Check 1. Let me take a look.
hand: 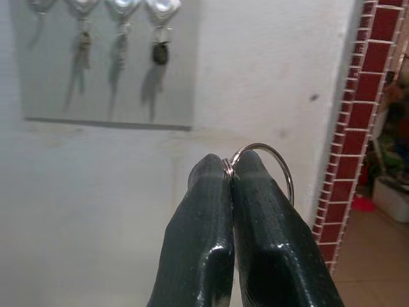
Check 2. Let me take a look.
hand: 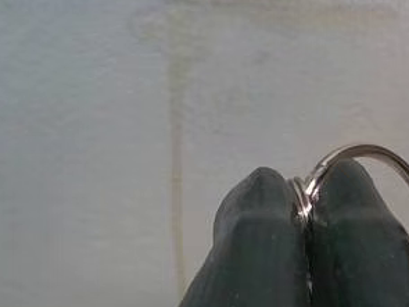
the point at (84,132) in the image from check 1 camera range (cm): 47
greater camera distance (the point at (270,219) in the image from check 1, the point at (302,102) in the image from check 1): point at (302,102) in the image from check 1
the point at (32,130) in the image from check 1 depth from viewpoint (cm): 46
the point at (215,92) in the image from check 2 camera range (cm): 44
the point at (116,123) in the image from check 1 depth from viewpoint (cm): 47
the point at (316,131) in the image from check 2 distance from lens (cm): 44
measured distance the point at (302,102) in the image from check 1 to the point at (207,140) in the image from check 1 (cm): 20
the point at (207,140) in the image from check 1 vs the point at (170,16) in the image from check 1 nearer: point at (170,16) in the image from check 1
